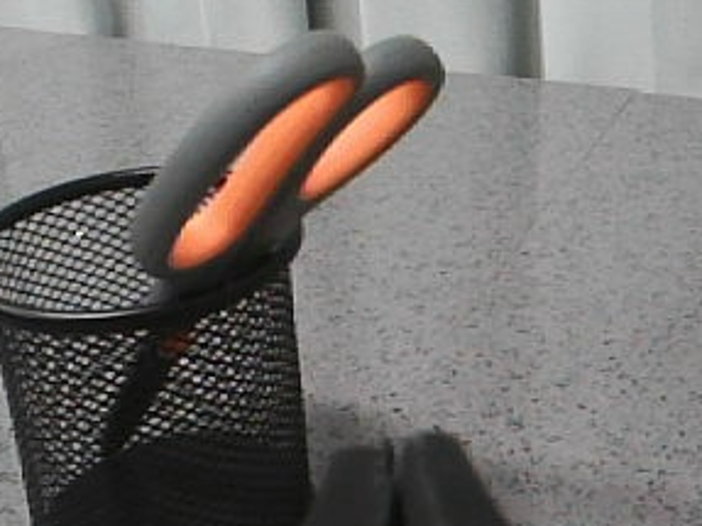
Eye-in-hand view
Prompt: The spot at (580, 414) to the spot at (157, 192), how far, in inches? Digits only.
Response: 7.8

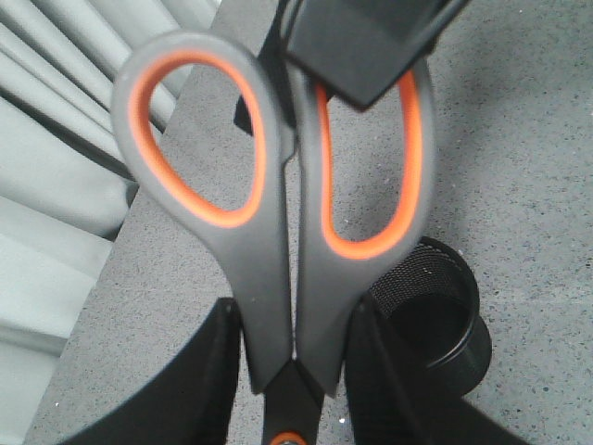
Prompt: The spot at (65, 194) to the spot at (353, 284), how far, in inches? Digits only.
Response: 22.0

